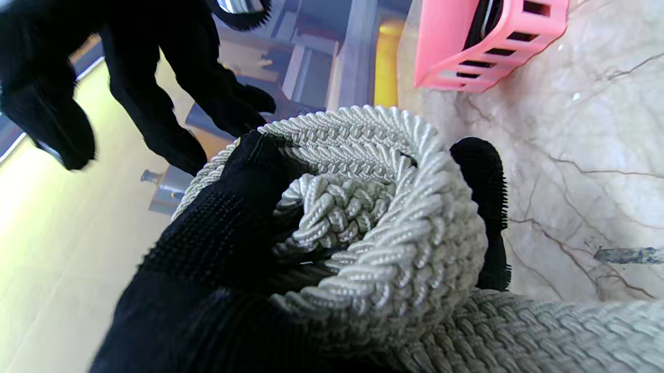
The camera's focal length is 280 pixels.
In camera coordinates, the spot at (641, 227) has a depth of 145 millimetres.
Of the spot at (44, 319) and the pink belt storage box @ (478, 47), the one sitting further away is the spot at (44, 319).
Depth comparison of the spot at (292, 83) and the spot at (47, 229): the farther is the spot at (292, 83).
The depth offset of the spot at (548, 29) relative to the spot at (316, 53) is -493 millimetres.
